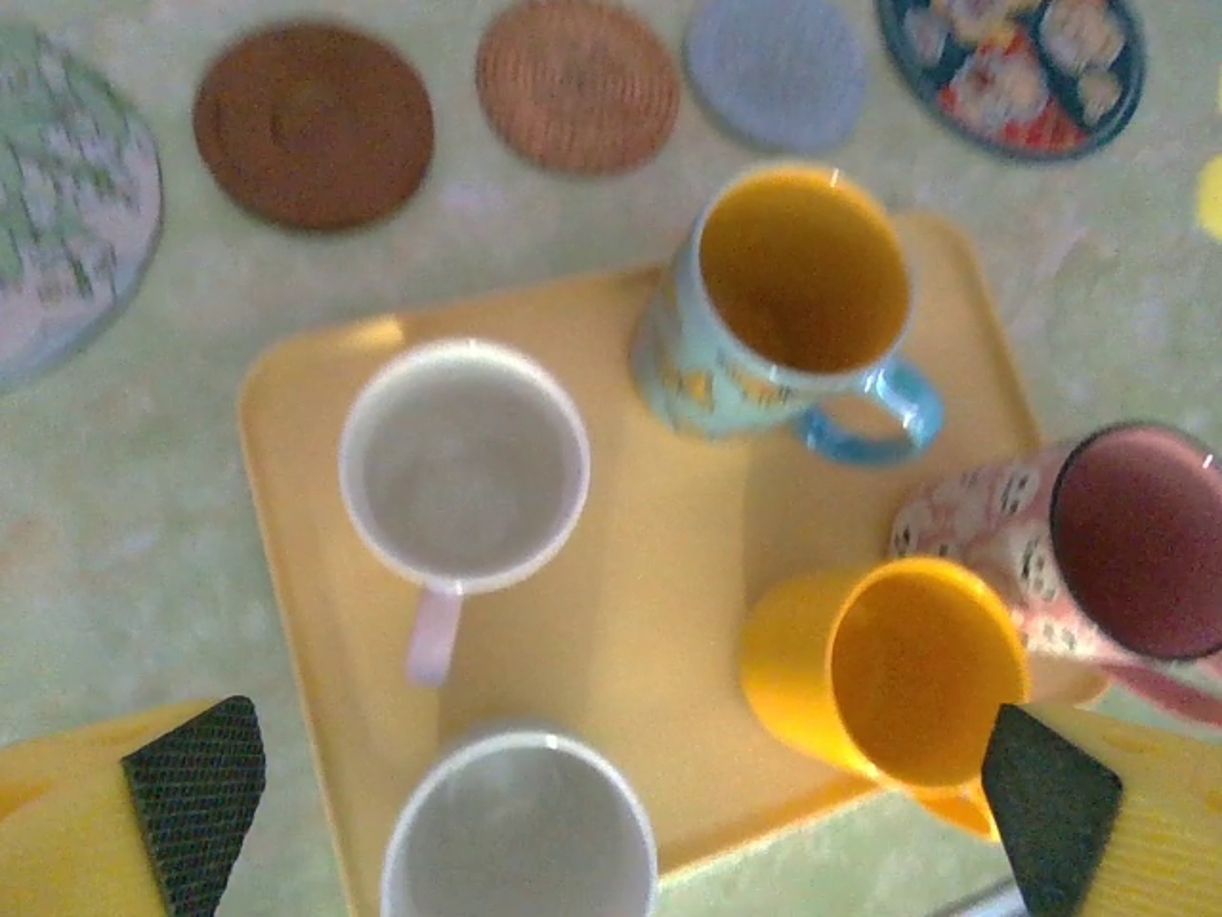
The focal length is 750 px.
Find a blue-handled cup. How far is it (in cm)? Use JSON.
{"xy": [778, 314], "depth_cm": 36.7}
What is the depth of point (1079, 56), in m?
0.46
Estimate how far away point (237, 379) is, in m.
0.34
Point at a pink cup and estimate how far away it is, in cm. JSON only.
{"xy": [1096, 530], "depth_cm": 31.6}
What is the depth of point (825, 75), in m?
0.42
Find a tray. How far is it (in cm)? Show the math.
Location: (613, 644)
Edges: (606, 276), (726, 848)
Size in the image = √((726 − 606)² + (848 − 276)²) = 584 px
Real size ≈ 27.0 cm
Distance from the camera = focal length × real size ÷ size in the image = 750 × 27.0 ÷ 584 = 34.7 cm
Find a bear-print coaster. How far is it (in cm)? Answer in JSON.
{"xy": [1033, 77], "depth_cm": 45.1}
